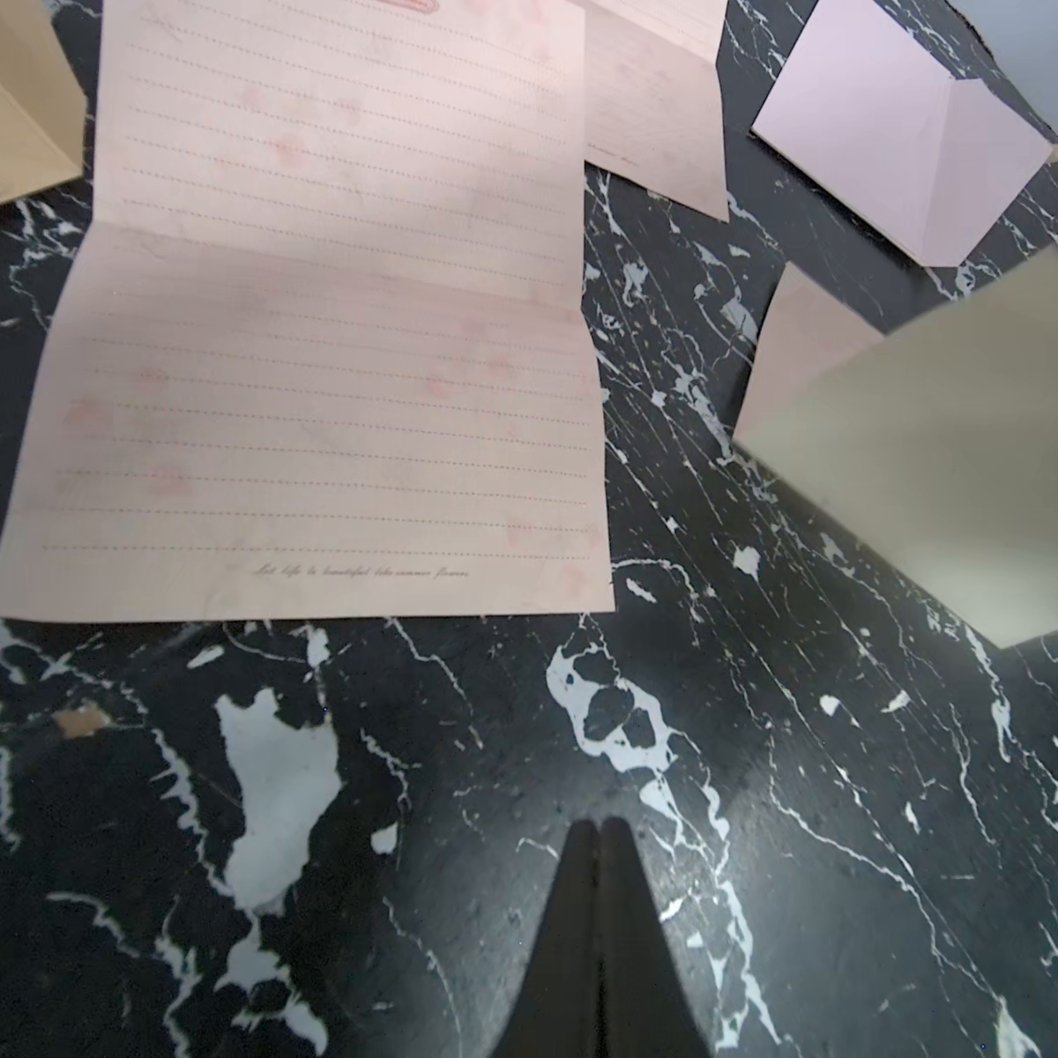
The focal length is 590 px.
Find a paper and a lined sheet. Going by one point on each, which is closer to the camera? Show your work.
Paper: at (917, 148), depth: about 35.4 cm
Lined sheet: at (317, 413), depth: about 16.0 cm
Compare the depths: 16.0 < 35.4
Closer to the camera: lined sheet
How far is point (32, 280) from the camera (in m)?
0.144
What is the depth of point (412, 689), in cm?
14.8
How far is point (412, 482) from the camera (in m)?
0.163
